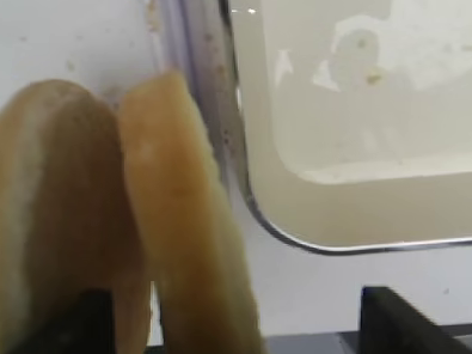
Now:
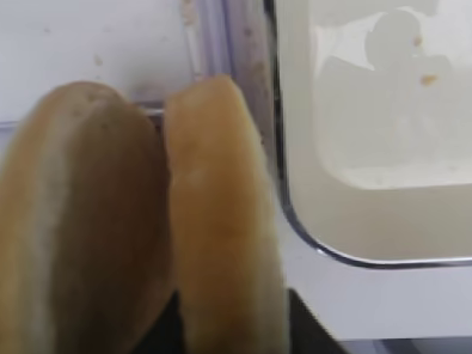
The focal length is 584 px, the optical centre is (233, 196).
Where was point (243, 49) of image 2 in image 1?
[204, 53]
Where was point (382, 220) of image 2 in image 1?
[338, 211]
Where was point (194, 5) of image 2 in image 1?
[158, 12]
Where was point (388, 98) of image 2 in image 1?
[339, 97]
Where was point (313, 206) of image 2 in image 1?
[274, 199]
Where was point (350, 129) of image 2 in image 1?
[306, 127]
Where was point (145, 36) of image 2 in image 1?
[113, 42]
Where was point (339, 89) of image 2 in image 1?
[294, 89]
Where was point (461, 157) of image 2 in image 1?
[408, 151]
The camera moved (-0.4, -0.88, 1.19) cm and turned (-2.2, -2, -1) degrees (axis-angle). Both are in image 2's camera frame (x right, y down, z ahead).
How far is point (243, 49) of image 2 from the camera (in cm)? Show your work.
Same point in image 1: (204, 53)
Lens distortion: small
With the camera's turn undone = (204, 53) rotated by (2.2, 2, 1) degrees = (227, 29)
Shift in y = 29 - 49 = -20 px
Pixels from centre = 29 - 196 = -167 px
Depth = (focal length * move down - pixels from centre * move ahead) / shift = (584 * (-0.88) - (-167) * 1.19) / (-20) = (-513.92 - (-198.73)) / (-20) = -315.19 / (-20) = 15.8 cm
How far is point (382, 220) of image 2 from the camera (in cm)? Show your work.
Same point in image 1: (338, 211)
Lens distortion: small
With the camera's turn undone = (338, 211) rotated by (2.2, 2, 1) degrees = (359, 191)
Shift in y = 191 - 220 = -29 px
Pixels from centre = 191 - 196 = -5 px
Depth = (focal length * move down - pixels from centre * move ahead) / shift = (584 * (-0.88) - (-5) * 1.19) / (-29) = (-513.92 - (-5.95)) / (-29) = -507.97 / (-29) = 17.5 cm
